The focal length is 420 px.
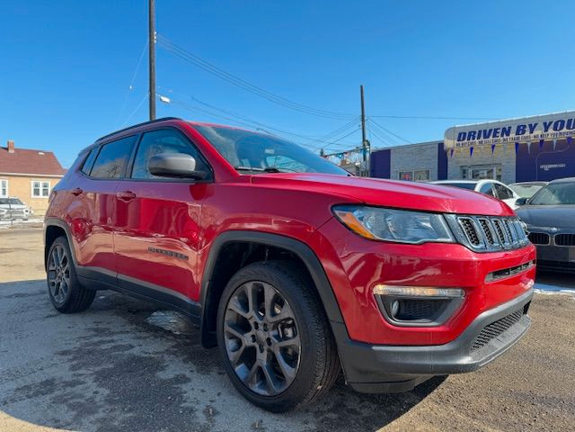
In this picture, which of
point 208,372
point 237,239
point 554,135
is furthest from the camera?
point 554,135

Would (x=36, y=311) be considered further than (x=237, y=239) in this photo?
Yes

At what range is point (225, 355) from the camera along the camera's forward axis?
263 centimetres

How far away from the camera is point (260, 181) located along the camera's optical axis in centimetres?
255

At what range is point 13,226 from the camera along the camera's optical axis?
21.6 meters

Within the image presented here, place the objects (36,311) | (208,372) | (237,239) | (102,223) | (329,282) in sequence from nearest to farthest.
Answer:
(329,282) < (237,239) < (208,372) < (102,223) < (36,311)

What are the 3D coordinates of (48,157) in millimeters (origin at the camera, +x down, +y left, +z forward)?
(-5649, 22896, 40094)

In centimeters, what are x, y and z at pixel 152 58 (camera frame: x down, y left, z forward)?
(-623, 535, 1652)

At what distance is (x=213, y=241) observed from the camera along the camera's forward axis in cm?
266

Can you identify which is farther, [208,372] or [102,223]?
[102,223]

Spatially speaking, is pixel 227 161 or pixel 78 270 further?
pixel 78 270

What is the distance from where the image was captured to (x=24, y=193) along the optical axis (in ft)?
118

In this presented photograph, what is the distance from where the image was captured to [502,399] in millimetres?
2604

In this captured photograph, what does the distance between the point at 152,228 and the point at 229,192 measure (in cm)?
86

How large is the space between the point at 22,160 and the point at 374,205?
142ft

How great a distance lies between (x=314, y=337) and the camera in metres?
2.13

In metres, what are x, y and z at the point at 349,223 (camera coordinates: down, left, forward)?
(0.04, -0.31, 2.07)

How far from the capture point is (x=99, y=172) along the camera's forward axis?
4.19 metres

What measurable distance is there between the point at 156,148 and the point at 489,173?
1741 centimetres

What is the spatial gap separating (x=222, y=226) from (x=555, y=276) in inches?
234

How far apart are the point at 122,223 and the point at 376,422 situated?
97.0 inches

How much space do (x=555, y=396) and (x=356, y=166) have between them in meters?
22.4

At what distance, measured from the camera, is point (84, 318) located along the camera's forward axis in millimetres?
4355
